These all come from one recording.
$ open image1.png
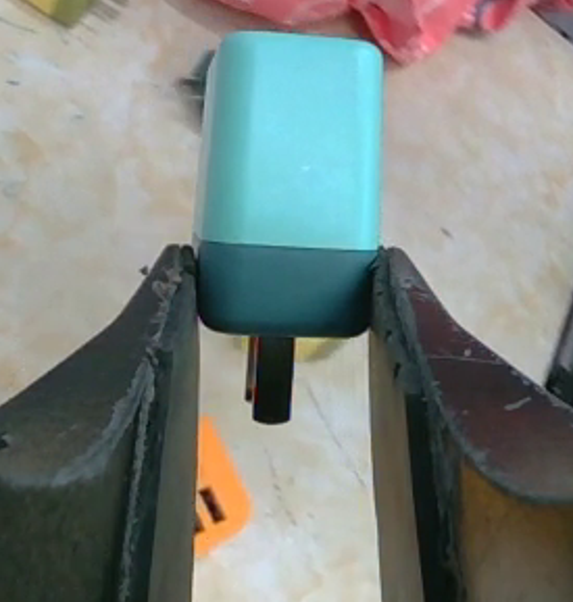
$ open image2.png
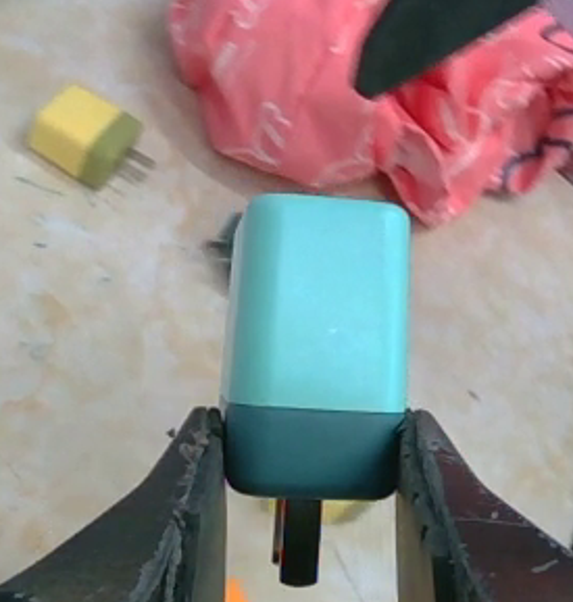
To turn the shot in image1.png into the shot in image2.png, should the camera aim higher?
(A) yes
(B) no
A

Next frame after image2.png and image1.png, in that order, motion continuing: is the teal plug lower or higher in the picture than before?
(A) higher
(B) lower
A

